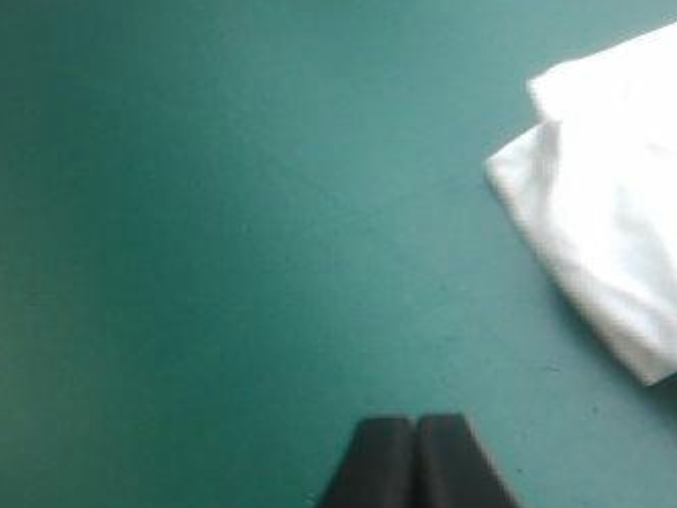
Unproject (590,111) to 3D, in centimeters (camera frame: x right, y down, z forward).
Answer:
(11.9, -6.8, 46.8)

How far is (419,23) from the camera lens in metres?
0.510

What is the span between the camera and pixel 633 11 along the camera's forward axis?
0.487 m

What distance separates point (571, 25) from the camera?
49.1 centimetres

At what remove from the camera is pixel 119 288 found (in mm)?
493

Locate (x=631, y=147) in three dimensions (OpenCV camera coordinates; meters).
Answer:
(0.134, -0.049, 0.454)

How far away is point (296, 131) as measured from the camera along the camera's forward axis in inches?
19.78

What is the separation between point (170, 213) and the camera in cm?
50.1

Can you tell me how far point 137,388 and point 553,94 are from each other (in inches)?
9.42

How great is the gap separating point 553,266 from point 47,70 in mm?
288

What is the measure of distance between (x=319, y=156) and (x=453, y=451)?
39.6cm

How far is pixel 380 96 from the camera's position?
49.9 centimetres

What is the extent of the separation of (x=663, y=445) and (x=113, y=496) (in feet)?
0.783

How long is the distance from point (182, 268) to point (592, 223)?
19.4 centimetres

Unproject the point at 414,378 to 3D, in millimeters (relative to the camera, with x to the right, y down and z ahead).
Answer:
(34, 55, 446)

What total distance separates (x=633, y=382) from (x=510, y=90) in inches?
6.04

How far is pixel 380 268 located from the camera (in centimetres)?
46.8

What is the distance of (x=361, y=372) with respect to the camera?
1.483 ft
